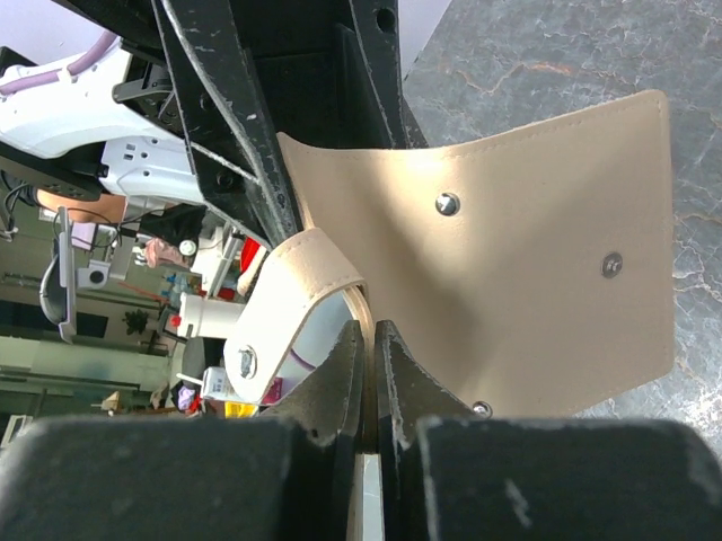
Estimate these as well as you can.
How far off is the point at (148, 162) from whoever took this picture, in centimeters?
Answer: 47.6 cm
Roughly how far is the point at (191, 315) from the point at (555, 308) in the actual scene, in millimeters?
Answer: 925 mm
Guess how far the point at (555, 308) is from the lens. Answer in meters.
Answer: 0.164 m
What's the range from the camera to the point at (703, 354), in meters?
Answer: 0.276 m
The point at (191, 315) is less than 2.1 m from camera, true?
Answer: Yes
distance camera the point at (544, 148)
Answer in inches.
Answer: 5.9 in
